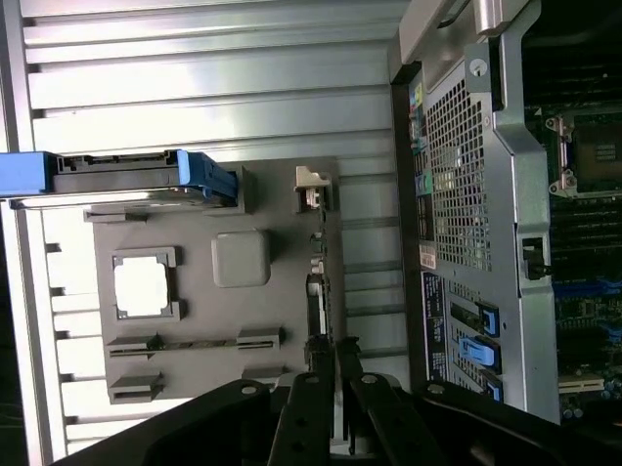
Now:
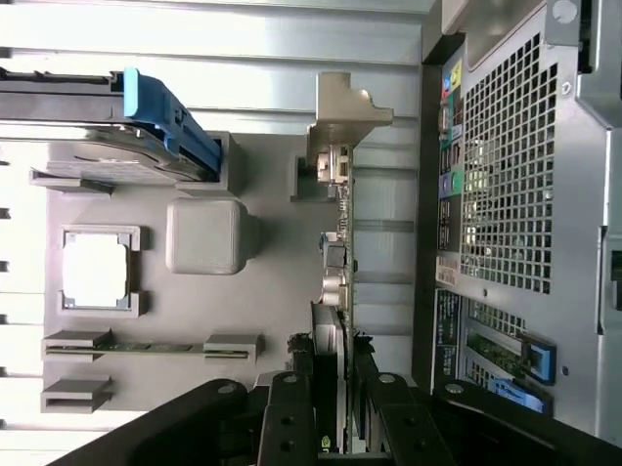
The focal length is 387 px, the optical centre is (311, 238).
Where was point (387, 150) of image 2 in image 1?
[370, 159]
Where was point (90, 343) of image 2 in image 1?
[144, 345]
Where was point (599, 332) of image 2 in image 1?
[519, 296]
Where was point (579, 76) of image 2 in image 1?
[494, 113]
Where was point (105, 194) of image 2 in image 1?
[141, 222]
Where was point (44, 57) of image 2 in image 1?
[72, 112]
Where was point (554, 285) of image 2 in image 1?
[493, 265]
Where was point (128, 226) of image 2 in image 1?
[164, 247]
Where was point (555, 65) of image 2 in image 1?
[479, 102]
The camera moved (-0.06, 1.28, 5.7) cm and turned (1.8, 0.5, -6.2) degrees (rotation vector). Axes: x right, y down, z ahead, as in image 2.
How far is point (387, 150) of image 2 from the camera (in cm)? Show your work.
Same point in image 1: (370, 159)
Lens distortion: small
With the camera's turn undone = (370, 159) rotated by (-1.8, -0.5, 6.2) degrees = (374, 178)
Disparity in y = 178 − 150 = 28 px
Pixels from centre = 178 − 238 = -60 px
Depth = (focal length × move down − pixels from centre × move ahead) ÷ disparity = (387 × 1.28 − (-60) × 5.7) ÷ 28 = (495.36 − (-342)) ÷ 28 = 837.36 ÷ 28 = 29.9 cm
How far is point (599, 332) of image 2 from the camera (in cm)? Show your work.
Same point in image 1: (519, 296)
Lens distortion: small
With the camera's turn undone = (519, 296) rotated by (-1.8, -0.5, 6.2) degrees = (508, 330)
Disparity in x = 508 − 599 = -91 px
Pixels from centre = 508 − 311 = 197 px
Depth = (focal length × move right − pixels from centre × move ahead) ÷ disparity = (387 × (-0.06) − 197 × 5.7) ÷ (-91) = (-23.22 − 1122.9) ÷ (-91) = -1146.12 ÷ (-91) = 12.6 cm
